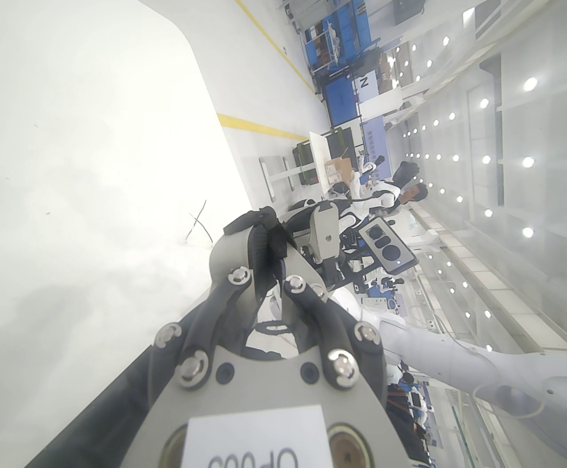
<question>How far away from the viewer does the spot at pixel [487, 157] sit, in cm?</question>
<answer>Roughly 443.0 cm.</answer>
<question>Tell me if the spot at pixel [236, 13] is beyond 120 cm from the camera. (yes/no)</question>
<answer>Yes.</answer>
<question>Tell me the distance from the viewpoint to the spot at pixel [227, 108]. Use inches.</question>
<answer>It's about 68.6 in away.</answer>
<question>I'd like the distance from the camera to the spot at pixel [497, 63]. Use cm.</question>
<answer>Around 393.2 cm.</answer>
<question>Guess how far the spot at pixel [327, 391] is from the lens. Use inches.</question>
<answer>Roughly 2.2 in from the viewpoint.</answer>
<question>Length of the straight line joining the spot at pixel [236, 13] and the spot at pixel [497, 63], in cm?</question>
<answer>approx 528.0 cm</answer>
